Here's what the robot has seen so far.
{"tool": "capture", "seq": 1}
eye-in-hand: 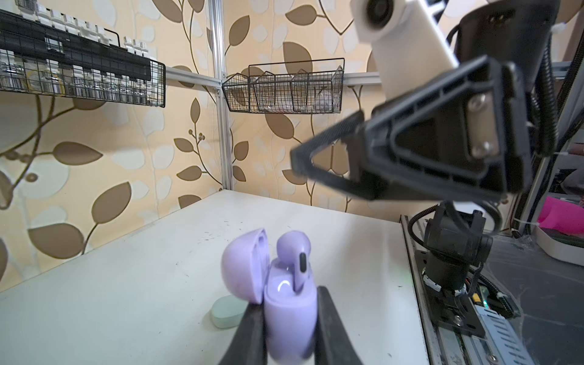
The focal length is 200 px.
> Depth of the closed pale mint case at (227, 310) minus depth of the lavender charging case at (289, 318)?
about 24.7 centimetres
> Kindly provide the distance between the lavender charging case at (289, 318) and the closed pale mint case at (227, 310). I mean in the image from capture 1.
about 30.2 centimetres
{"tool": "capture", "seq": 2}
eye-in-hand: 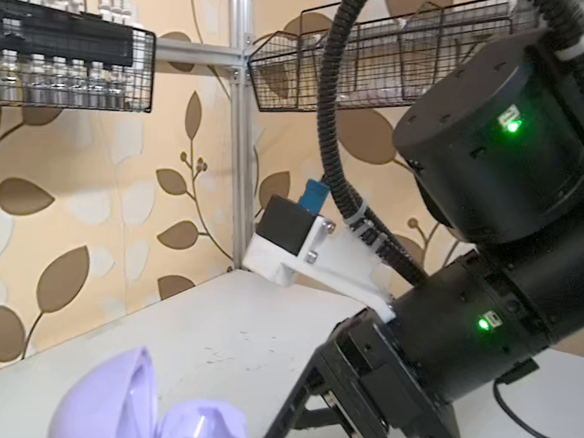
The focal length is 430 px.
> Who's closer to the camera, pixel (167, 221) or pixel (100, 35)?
pixel (100, 35)
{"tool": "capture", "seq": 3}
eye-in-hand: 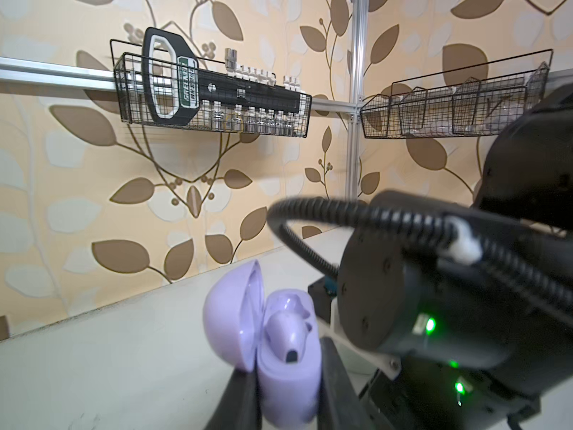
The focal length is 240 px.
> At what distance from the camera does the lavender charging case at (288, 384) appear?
about 6.7 centimetres
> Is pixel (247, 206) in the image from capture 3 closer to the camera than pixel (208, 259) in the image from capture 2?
yes
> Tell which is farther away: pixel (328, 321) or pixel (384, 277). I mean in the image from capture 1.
pixel (384, 277)
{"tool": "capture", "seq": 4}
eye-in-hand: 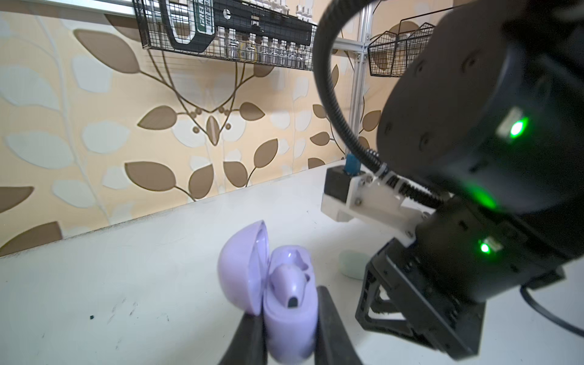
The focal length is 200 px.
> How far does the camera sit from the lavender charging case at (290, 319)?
about 6.8 centimetres
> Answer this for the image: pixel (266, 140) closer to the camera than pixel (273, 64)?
no
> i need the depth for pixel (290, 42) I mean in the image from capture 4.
about 45.7 centimetres
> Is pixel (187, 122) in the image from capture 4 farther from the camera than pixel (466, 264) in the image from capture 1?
yes
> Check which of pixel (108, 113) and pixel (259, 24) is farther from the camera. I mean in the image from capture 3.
pixel (259, 24)
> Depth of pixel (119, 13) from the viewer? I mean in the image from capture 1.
about 51.2 centimetres
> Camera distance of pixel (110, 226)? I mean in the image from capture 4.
about 47.8 centimetres
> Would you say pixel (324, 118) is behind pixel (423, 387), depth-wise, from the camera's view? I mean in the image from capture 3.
yes
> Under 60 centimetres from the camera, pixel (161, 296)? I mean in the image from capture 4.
yes
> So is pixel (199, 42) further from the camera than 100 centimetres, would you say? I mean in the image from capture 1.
no
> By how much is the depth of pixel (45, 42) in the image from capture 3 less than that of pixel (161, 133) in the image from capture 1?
23.2 centimetres
